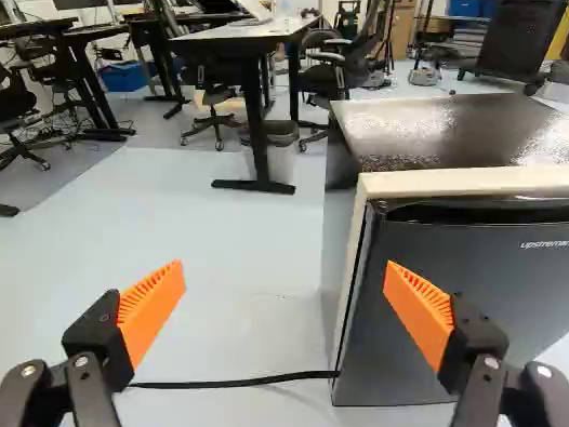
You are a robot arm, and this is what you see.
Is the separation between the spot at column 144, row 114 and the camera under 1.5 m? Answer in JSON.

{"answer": false}

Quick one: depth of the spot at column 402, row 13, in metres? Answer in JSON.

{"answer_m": 3.807}

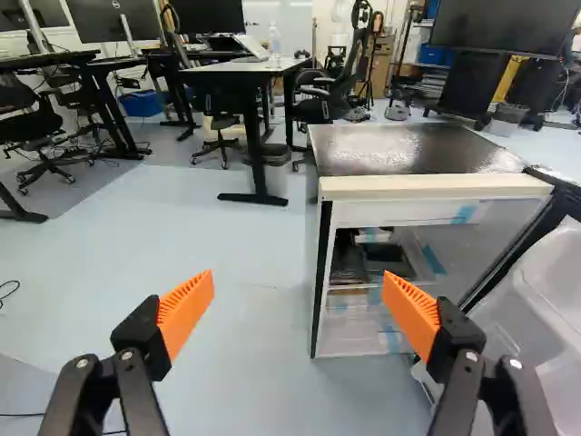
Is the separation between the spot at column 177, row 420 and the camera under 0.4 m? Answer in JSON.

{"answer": false}

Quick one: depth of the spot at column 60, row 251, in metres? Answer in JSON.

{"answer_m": 1.185}

